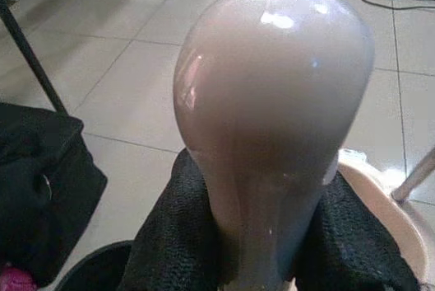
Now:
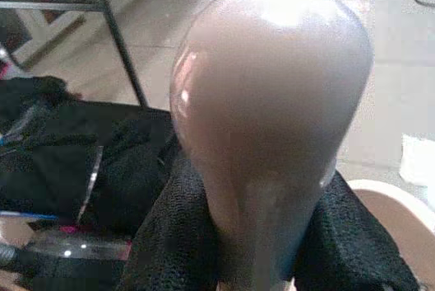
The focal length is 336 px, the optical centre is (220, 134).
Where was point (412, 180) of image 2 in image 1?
hidden
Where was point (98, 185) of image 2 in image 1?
out of view
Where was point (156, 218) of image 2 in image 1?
on the gripper
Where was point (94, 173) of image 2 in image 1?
out of view
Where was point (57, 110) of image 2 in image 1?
out of view
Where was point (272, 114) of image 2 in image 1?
moved
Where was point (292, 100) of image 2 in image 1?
moved
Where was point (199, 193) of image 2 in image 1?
on the gripper
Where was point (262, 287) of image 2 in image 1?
on the gripper
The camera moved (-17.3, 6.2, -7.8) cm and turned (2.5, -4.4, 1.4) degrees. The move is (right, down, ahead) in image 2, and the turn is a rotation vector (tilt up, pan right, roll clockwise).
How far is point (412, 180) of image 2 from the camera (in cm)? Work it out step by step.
In image 1: hidden, so can't triangulate
Depth by eye ≈ 90.4 cm
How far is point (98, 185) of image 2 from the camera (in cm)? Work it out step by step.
In image 1: out of view, so can't triangulate
Depth by eye ≈ 64.3 cm
